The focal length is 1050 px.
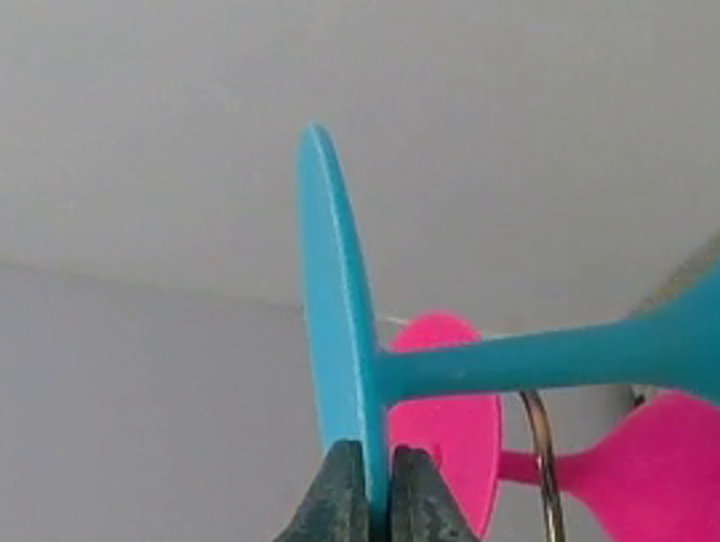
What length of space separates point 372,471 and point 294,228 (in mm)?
470

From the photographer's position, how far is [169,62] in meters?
0.491

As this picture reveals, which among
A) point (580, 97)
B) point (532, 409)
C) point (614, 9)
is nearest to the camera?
point (532, 409)

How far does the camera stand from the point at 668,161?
59.9cm

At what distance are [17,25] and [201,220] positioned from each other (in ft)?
0.512

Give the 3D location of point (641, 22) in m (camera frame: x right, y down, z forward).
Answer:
(0.137, -0.121, 0.511)

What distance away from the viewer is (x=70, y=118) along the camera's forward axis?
1.668ft

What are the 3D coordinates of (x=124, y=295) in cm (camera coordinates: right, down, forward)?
(-13.5, 1.4, 60.2)

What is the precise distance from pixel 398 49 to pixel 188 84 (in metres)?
0.101

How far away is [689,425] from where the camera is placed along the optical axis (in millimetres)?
296

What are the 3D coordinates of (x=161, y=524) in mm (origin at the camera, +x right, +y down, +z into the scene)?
(-101, 129, 528)

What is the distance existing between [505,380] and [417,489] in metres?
0.035

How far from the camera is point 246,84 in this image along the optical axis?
50.8 centimetres

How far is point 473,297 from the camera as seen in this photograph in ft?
2.253

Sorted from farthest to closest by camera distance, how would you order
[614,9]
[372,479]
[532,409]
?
[614,9]
[532,409]
[372,479]

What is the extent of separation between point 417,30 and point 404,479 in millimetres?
395

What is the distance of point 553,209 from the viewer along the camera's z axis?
2.044ft

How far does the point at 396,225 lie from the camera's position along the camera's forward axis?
61.3 centimetres

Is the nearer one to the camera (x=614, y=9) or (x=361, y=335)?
(x=361, y=335)

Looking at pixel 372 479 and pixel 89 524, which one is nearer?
pixel 372 479

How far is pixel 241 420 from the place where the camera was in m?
0.587

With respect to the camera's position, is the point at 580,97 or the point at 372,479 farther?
the point at 580,97

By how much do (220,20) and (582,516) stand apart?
38.8 cm
